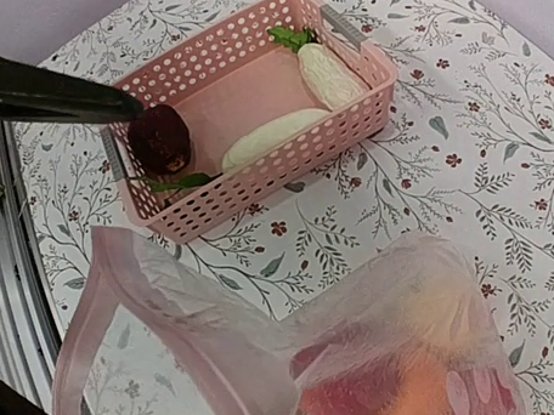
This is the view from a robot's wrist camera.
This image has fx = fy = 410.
Query: Camera distance of the pink lattice basket at x=273, y=176? Reply in plain English.
Result: I'd estimate 41.3 centimetres.
Query: Distance of the spot at x=548, y=128 from the lens? Reply in plain English.
Result: That's 40.5 centimetres.
Query: Of the spot at x=69, y=282 and the spot at x=186, y=96, which has the smaller depth? Reply in plain English.
Result: The spot at x=69, y=282, by the look of it.
Query: Which one is less deep in the scene, the spot at x=307, y=227 or the spot at x=3, y=137? Reply in plain English.
Result: The spot at x=307, y=227 is closest.
